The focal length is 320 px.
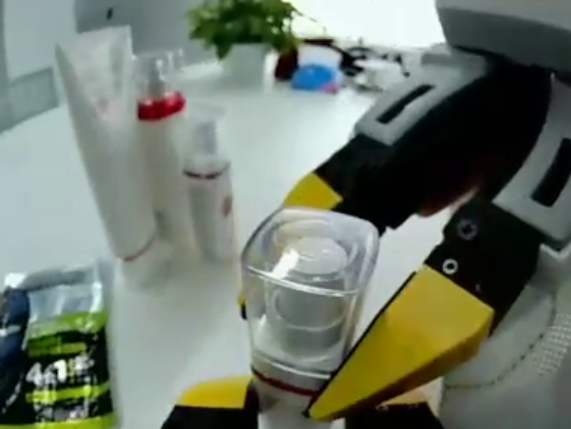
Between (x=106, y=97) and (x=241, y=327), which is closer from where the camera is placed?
(x=106, y=97)

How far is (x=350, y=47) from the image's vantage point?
1366mm

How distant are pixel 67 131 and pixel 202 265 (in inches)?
23.40

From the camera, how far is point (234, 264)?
0.26 meters

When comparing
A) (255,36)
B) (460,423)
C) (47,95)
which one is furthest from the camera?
(47,95)

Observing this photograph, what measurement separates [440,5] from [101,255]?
30.3 cm

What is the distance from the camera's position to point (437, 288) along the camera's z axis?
0.205 ft

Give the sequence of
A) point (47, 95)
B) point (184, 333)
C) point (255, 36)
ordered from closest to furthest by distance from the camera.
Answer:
point (184, 333) → point (255, 36) → point (47, 95)

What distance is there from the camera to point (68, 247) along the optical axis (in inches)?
10.37

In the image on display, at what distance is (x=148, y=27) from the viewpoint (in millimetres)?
2310

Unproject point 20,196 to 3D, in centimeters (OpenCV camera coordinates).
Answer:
(-39.0, -3.6, 35.0)

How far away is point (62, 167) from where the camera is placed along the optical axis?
424 mm

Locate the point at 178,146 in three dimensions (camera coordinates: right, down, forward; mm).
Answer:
(-75, -49, 214)

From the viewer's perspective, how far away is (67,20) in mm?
1805

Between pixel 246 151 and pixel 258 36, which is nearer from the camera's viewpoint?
pixel 246 151

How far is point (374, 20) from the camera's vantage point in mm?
1906

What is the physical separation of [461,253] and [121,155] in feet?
0.61

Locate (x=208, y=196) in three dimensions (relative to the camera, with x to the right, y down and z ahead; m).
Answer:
(-0.052, -0.013, 0.215)

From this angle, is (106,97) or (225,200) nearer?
(106,97)

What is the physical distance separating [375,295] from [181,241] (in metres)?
0.16

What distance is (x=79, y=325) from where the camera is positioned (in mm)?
188

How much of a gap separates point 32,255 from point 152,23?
2.83 m

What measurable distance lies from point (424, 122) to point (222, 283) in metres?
0.19
